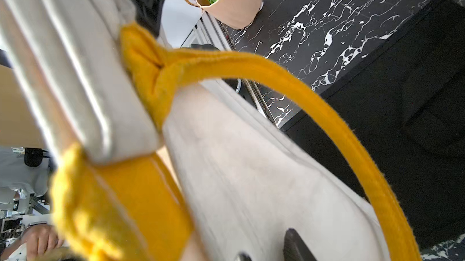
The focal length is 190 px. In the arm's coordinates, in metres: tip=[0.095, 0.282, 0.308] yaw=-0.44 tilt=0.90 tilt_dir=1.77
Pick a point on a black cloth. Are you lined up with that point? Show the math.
Black cloth: at (442, 74)
Where the gripper would land, going straight down: (243, 239)
Gap right in the image ≈ 0.137 m
Gap up in the image ≈ 0.162 m
Image right, in the arm's axes = (cos(yaw), sin(yaw)) = (cos(-0.44), sin(-0.44)) = (0.905, -0.426)
Image up, in the arm's axes = (-sin(yaw), cos(yaw)) = (0.426, 0.905)
Move = gap right · image right + gap up · image up = 0.137 · (0.905, -0.426) + 0.162 · (0.426, 0.905) = (0.193, 0.088) m
Goal = tip + move = (0.095, 0.282) + (0.193, 0.088) = (0.288, 0.370) m
Length of the move = √(0.193² + 0.088²) = 0.212 m
Lined up (within 0.02 m)? 0.212 ≥ 0.02, so no
